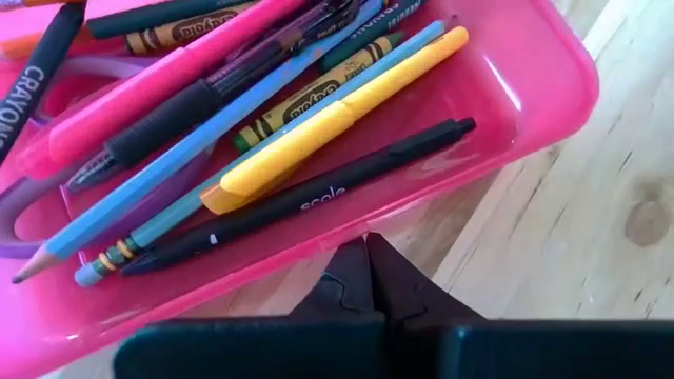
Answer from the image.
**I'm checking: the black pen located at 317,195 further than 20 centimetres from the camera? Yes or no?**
No.

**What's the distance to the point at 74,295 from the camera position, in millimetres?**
116 millimetres.

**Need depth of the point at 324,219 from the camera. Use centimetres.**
13.3 centimetres.

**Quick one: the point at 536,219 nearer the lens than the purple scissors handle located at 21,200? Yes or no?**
No.

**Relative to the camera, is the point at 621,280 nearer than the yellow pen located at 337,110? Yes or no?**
No.

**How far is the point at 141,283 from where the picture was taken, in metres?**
0.119 metres.

